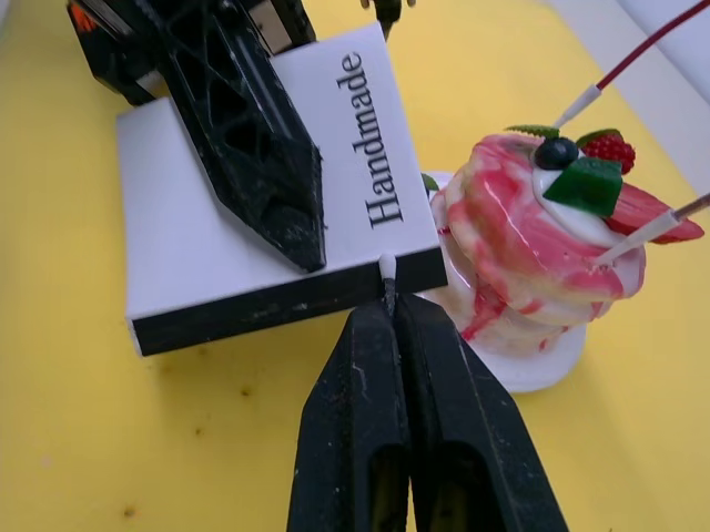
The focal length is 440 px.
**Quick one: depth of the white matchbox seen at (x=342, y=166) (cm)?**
It's roughly 11.4cm from the lens.

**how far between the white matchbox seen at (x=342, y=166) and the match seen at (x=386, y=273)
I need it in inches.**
Approximately 1.2in.

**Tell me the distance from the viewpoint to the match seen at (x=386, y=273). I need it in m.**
It's about 0.104m away.

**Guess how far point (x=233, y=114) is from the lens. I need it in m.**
Maybe 0.107m.

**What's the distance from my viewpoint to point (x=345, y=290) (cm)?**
Roughly 10.8cm from the viewpoint.

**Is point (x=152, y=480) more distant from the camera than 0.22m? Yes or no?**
no

